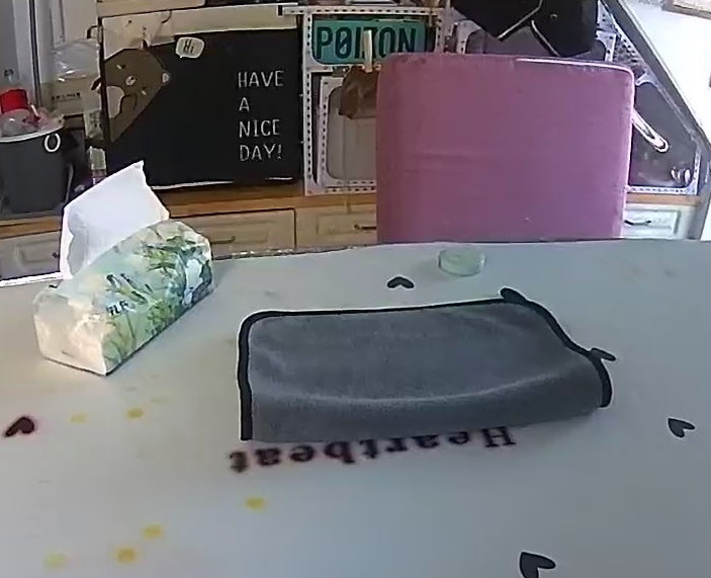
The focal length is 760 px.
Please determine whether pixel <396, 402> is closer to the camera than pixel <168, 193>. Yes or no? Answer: Yes.
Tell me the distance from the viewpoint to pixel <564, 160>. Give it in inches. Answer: 84.7
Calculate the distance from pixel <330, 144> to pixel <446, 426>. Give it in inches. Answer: 71.0
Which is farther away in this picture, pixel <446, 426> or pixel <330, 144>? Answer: pixel <330, 144>
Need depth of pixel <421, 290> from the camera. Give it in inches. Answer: 30.8
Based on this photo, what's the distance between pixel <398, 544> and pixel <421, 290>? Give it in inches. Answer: 13.8
